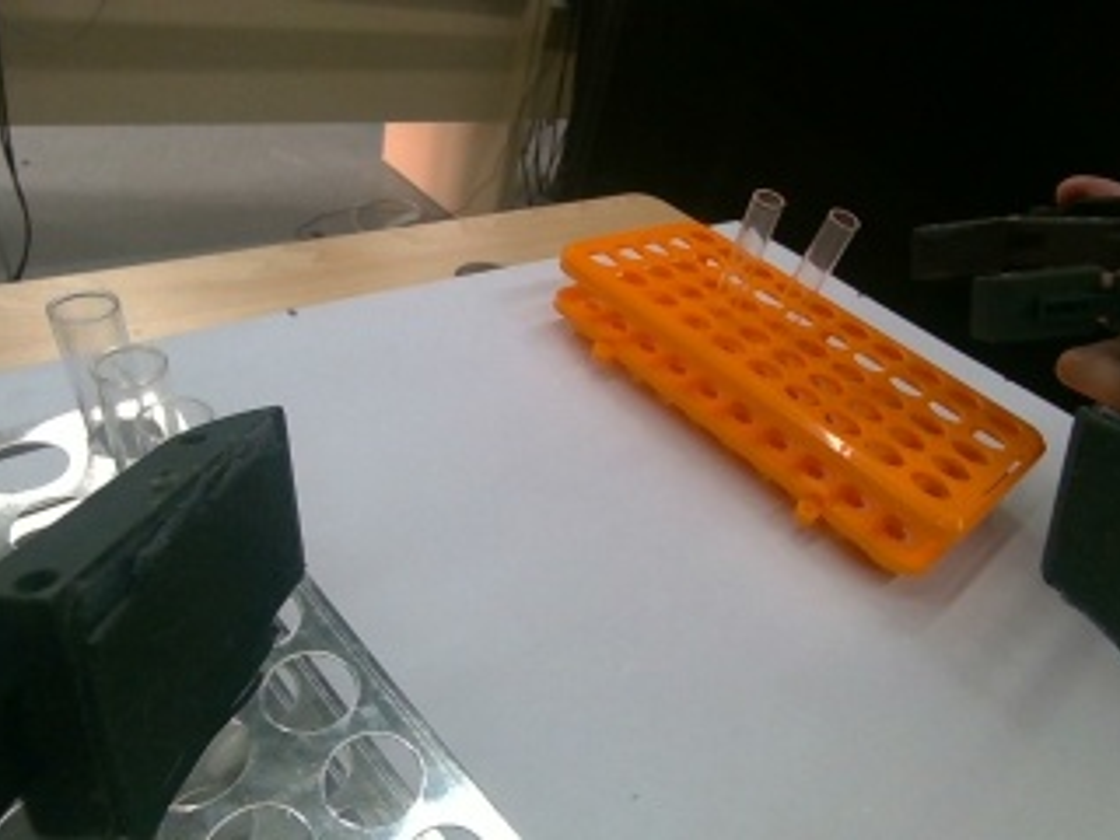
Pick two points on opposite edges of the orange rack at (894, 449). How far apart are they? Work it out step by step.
Physical size ≈ 24.0 cm
Opposite edges: (561, 255), (985, 515)
Size in pixels = √((985 − 561)² + (515 − 255)²) = 497 px
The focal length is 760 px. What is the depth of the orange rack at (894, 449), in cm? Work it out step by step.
Depth = focal length × physical size ÷ size in pixels = 760 × 24.0 ÷ 497 = 36.7 cm
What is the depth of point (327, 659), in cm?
16.5
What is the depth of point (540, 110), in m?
1.770
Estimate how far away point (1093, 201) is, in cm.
33.0
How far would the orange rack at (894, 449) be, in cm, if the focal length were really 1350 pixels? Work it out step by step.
Depth = focal length × physical size ÷ size in pixels = 1350 × 24.0 ÷ 497 = 65.2 cm
